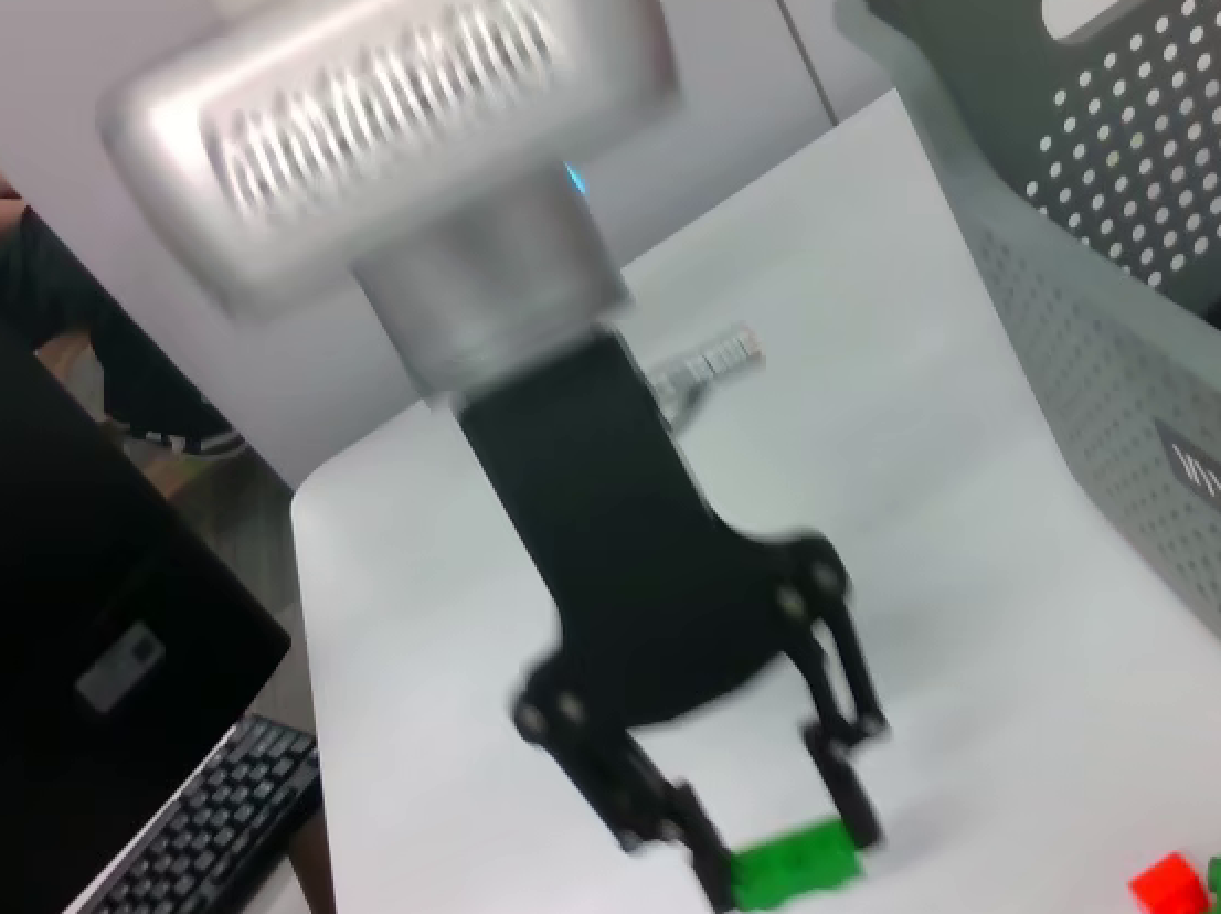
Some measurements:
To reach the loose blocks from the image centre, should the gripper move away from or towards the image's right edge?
towards
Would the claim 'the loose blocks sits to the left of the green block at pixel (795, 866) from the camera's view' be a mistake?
yes
